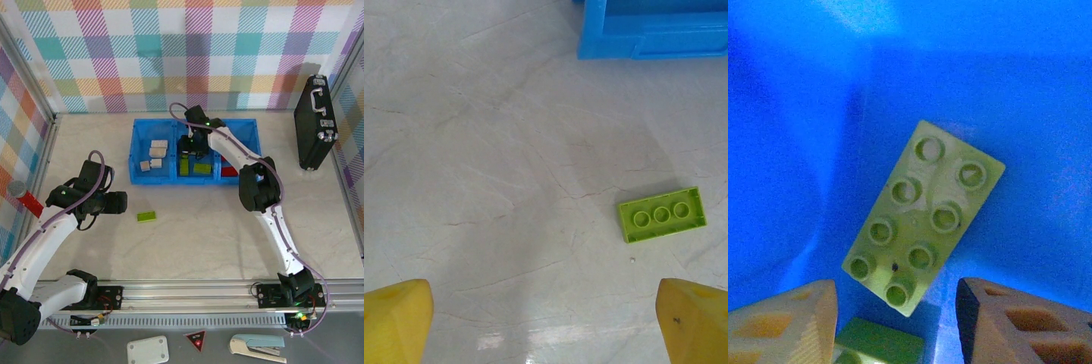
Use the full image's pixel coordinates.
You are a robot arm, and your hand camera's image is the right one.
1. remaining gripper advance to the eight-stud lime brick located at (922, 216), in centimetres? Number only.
1.8
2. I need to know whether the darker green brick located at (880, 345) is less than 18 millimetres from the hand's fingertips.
no
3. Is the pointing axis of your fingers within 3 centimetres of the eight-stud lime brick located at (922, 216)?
yes
